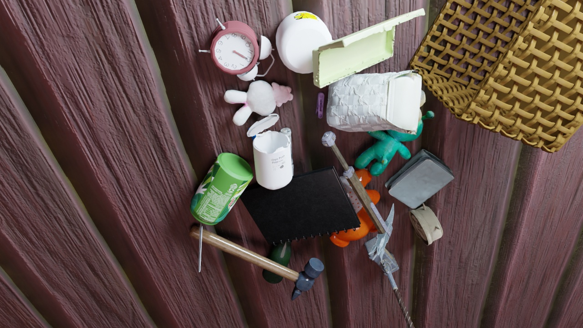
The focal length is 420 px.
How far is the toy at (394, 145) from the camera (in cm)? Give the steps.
Edge pixels: (355, 160), (433, 117)
True size parallel to the image plane: about 18.6 cm
Size in pixels = sqrt((433 - 355)^2 + (160 - 117)^2) = 89 px
Depth = focal length * true size / size in pixels = 420 * 18.6 / 89 = 87.8 cm
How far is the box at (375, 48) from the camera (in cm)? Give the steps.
Edge pixels: (312, 62), (425, 13)
True size parallel to the image plane: about 20.6 cm
Size in pixels = sqrt((425 - 312)^2 + (62 - 13)^2) = 123 px
Depth = focal length * true size / size in pixels = 420 * 20.6 / 123 = 70.3 cm
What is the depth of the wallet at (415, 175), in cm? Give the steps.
Edge pixels: (396, 199), (441, 159)
True size parallel to the image plane: about 13.7 cm
Size in pixels = sqrt((441 - 396)^2 + (199 - 159)^2) = 60 px
Depth = focal length * true size / size in pixels = 420 * 13.7 / 60 = 95.9 cm
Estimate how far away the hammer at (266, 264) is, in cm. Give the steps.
Edge pixels: (190, 234), (322, 271)
True size parallel to the image plane: about 32.8 cm
Size in pixels = sqrt((322 - 190)^2 + (271 - 234)^2) = 137 px
Depth = focal length * true size / size in pixels = 420 * 32.8 / 137 = 100.6 cm
